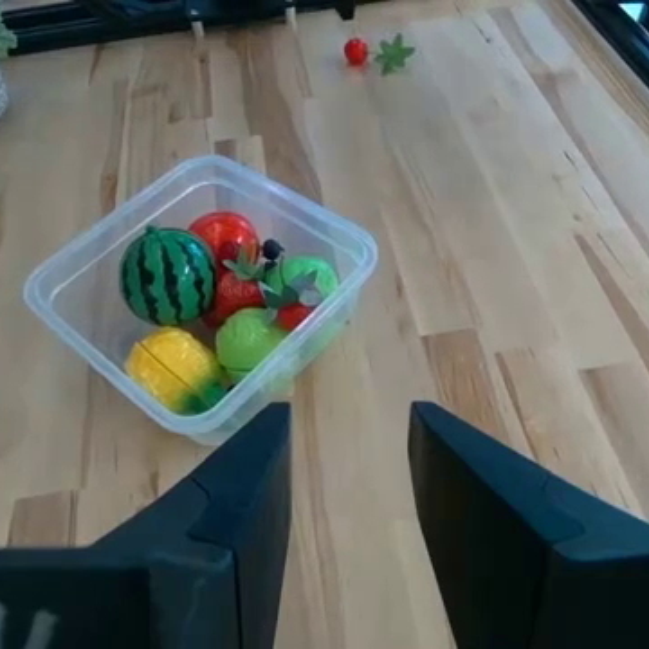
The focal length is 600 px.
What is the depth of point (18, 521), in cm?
34.8
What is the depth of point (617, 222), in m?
0.458
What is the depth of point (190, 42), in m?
0.690
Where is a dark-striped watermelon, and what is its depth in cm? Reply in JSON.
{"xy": [166, 267], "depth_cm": 36.9}
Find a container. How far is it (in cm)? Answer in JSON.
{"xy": [73, 298], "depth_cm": 40.2}
